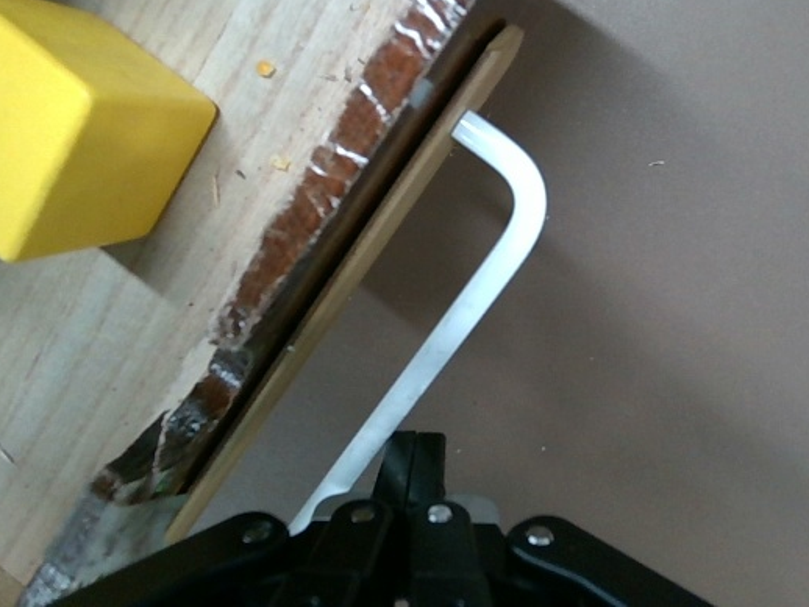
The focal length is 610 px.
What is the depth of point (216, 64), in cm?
16.1
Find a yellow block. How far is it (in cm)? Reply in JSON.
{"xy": [75, 134], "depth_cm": 12.5}
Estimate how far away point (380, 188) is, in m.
0.119
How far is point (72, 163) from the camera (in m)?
0.129
